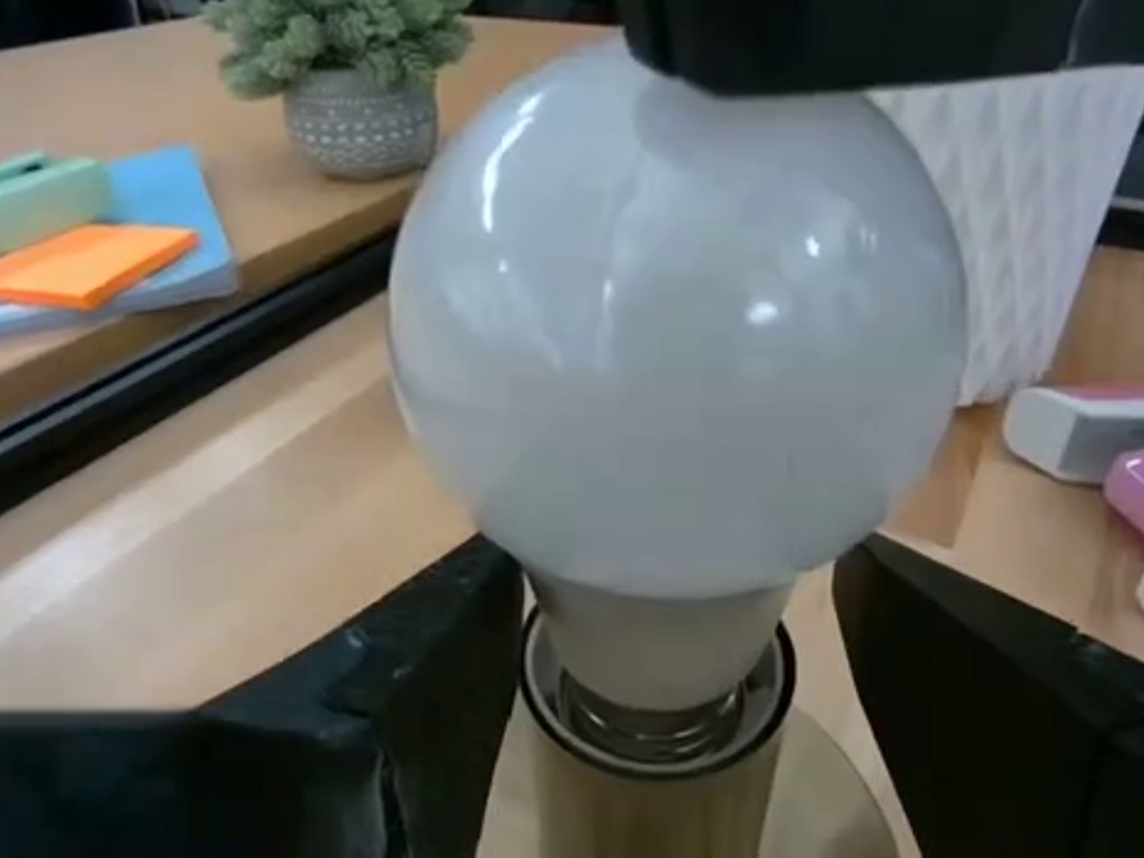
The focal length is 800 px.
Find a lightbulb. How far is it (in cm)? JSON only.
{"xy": [670, 342], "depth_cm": 6.4}
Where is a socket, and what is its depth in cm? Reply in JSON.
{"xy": [638, 773], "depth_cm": 10.8}
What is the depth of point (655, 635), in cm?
8.8
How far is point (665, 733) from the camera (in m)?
0.108
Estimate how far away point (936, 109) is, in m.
0.234
